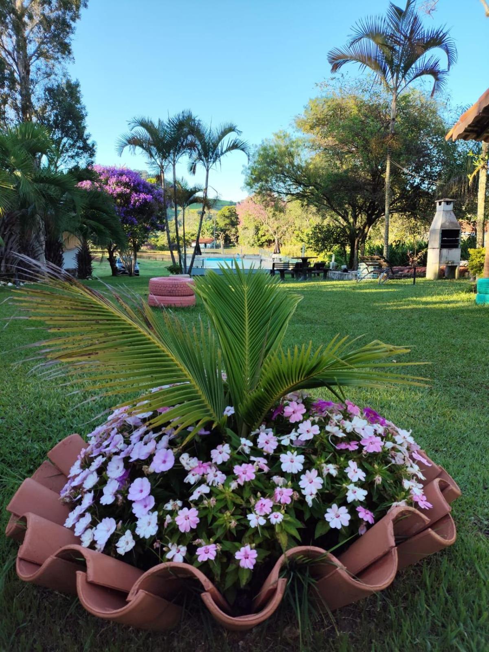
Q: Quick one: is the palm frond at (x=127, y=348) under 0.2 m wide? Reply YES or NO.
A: NO
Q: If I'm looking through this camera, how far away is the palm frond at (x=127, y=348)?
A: about 129.1 cm
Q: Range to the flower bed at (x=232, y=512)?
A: about 122.8 cm
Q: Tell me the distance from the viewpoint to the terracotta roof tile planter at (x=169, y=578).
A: about 117.5 cm
